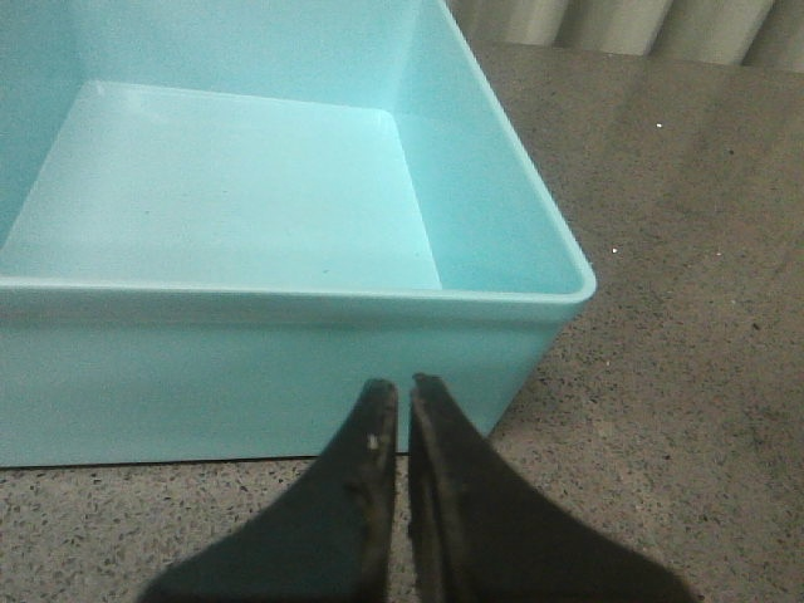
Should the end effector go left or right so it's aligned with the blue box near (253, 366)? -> left
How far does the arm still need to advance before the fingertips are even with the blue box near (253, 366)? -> around 7.8 centimeters
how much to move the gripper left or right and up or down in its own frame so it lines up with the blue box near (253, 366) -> 4.6 centimeters left; 2.4 centimeters down
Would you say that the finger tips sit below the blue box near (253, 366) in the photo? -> yes
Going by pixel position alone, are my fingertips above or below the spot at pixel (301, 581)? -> above
